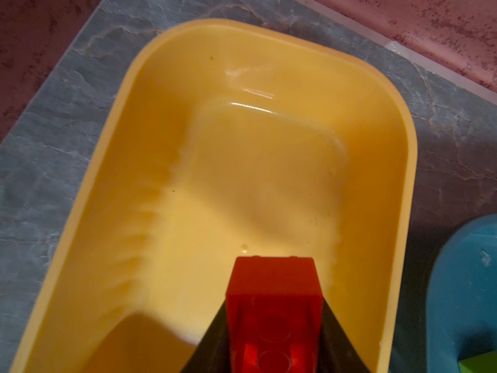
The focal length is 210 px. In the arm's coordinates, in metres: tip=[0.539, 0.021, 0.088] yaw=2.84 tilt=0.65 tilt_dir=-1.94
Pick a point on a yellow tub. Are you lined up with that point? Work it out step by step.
Yellow tub: at (252, 94)
Spot straight below the gripper: (267, 273)
Error right in the picture ≈ -0.013 m
Error up in the picture ≈ 0.129 m
Picture right, in the arm's axes = (cos(yaw), sin(yaw)) = (cos(2.84), sin(2.84)) = (-0.955, 0.297)
Picture up, in the arm's axes = (-sin(yaw), cos(yaw)) = (-0.297, -0.955)
Move = error right × picture right + error up × picture up = -0.013 × (-0.955, 0.297) + 0.129 × (-0.297, -0.955) = (-0.026, -0.127) m
Goal = tip + move = (0.539, 0.021) + (-0.026, -0.127) = (0.513, -0.106) m
Distance to move = √((-0.026)² + (-0.127)²) = 0.130 m
Lined up (within 0.02 m)? 0.130 ≥ 0.02, so no
